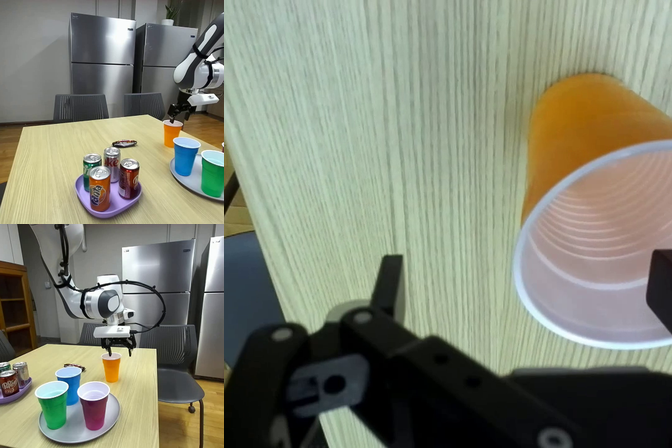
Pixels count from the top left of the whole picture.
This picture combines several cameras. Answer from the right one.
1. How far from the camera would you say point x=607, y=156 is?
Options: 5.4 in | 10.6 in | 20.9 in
5.4 in
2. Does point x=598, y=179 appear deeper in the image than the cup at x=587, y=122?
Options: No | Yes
Yes
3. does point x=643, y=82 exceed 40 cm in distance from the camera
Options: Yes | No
No
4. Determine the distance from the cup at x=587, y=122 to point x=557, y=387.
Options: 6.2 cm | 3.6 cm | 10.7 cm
10.7 cm
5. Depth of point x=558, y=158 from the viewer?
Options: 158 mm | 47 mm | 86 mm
158 mm
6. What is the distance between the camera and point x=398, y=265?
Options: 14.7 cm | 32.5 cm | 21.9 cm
14.7 cm
